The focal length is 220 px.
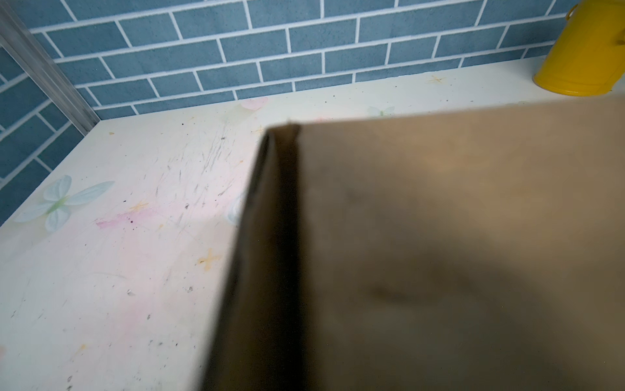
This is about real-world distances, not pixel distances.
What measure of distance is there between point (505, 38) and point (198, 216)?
2.043 ft

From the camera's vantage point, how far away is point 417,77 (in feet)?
1.355

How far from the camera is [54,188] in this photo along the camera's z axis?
1.064 ft

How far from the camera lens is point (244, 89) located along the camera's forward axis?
46.1cm

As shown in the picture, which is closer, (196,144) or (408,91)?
(196,144)

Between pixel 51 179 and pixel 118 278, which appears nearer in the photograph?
pixel 118 278

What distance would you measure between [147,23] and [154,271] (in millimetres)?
405

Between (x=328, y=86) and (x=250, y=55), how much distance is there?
165 millimetres

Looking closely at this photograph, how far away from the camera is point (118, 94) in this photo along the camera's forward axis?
1.477ft

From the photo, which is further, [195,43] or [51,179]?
[195,43]

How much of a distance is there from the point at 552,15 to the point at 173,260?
0.720 meters

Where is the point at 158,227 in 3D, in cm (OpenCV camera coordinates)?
(-16.9, 1.5, 25.5)

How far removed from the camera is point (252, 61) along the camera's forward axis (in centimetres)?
42.3

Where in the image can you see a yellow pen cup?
(589, 51)

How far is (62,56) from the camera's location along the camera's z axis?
0.397 metres

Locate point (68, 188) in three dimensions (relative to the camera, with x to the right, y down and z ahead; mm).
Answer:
(-345, -36, 321)

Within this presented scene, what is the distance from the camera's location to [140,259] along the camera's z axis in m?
0.230

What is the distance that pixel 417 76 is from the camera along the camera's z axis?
1.364 feet
